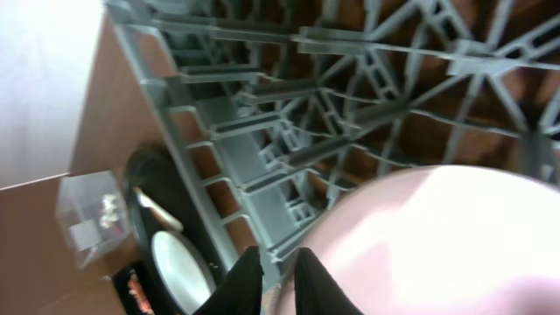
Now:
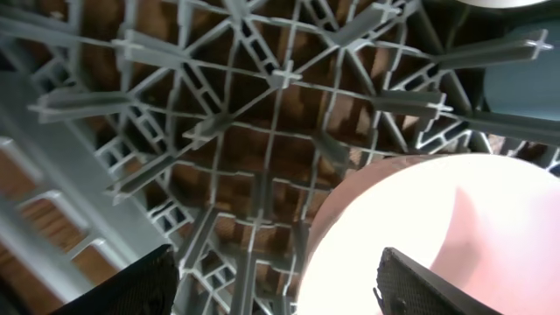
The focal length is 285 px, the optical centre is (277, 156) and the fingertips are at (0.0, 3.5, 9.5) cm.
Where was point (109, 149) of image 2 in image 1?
[267, 151]
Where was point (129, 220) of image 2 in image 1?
[270, 207]
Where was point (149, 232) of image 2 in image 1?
[284, 219]
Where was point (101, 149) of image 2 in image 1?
[263, 150]
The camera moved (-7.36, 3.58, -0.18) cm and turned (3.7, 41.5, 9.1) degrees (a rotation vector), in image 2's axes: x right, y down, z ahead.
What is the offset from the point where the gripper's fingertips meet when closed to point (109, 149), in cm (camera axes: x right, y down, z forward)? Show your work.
In image 1: (267, 151)
Lens distortion: small
Without the rotation = (267, 151) rotated by (-3.7, -41.5, -9.1) degrees = (8, 196)
Shift in x = 8 - 109 = -101 px
Pixels from centre = 8 - 277 = -269 px
Depth = (focal length * move right - pixels from centre * move ahead) / shift = (285 * (-7.36) - (-269) * (-0.18)) / (-101) = (-2097.6 - 48.42) / (-101) = -2146.02 / (-101) = 21.2 cm
Right of the camera: about -12.6 cm
Down from the camera: about -0.6 cm
Offset = (right, down, depth) - fingertips = (-12.6, -0.6, 21.2) - (0.0, 3.5, 9.5) = (-12.6, -4.1, 11.7) cm
Between the fingers? no
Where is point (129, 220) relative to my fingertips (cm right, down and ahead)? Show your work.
In image 1: (270, 207)
Lens distortion: small
Without the rotation = (270, 207) rotated by (-3.7, -41.5, -9.1) degrees = (26, 270)
Shift in x = 26 - 129 = -103 px
Pixels from centre = 26 - 277 = -251 px
Depth = (focal length * move right - pixels from centre * move ahead) / shift = (285 * (-7.36) - (-251) * (-0.18)) / (-103) = (-2097.6 - 45.18) / (-103) = -2142.78 / (-103) = 20.8 cm
Right of the camera: about -10.9 cm
Down from the camera: about 4.8 cm
Offset = (right, down, depth) - fingertips = (-10.9, 4.8, 20.8) - (0.0, 3.5, 9.5) = (-10.9, 1.3, 11.3) cm
Between the fingers? no
